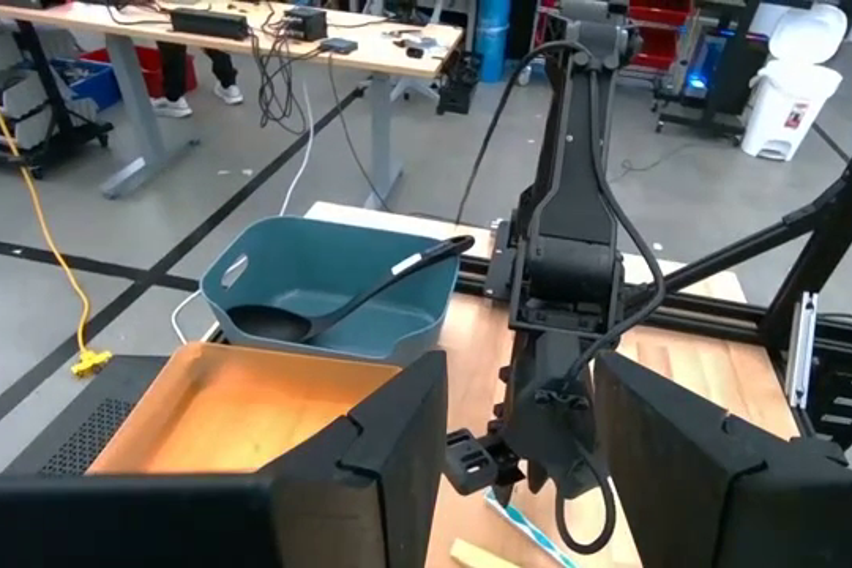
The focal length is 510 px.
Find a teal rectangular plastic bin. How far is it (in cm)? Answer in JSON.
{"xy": [316, 261], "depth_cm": 70.7}
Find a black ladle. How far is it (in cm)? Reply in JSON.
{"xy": [270, 322], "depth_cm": 63.3}
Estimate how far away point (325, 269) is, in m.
0.712
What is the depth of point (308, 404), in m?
0.586
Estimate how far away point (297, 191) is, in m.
2.661
